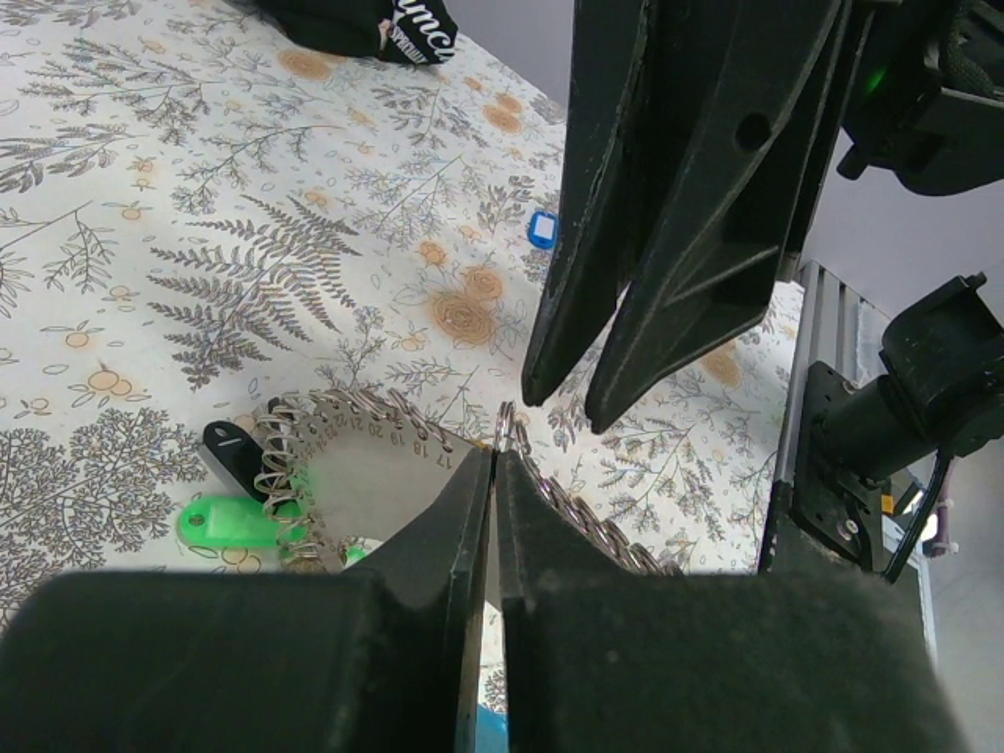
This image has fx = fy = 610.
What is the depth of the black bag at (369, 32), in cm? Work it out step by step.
True span ≈ 14.5 cm
Edge pixels: (286, 32), (457, 32)
Span in pixels = 457 − 286 = 171 px
Depth = focal length × true span / span in pixels = 610 × 14.5 / 171 = 51.7 cm
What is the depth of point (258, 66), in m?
0.445
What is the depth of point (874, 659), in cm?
3.1
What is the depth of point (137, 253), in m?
0.303
